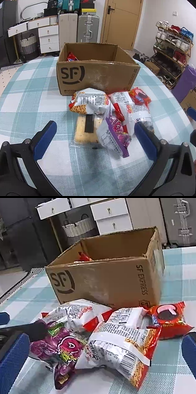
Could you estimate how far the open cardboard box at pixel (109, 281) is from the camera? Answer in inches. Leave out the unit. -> 12.8
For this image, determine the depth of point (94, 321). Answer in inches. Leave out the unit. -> 12.1
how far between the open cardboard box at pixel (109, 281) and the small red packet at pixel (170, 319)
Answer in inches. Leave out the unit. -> 4.9
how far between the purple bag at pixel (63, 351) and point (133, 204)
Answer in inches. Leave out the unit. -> 71.0
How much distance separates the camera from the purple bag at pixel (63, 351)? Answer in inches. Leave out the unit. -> 9.6
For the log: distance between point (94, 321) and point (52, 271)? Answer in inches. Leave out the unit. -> 5.7
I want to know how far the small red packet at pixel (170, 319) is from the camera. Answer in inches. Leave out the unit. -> 10.6
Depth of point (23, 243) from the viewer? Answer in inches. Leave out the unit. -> 98.2
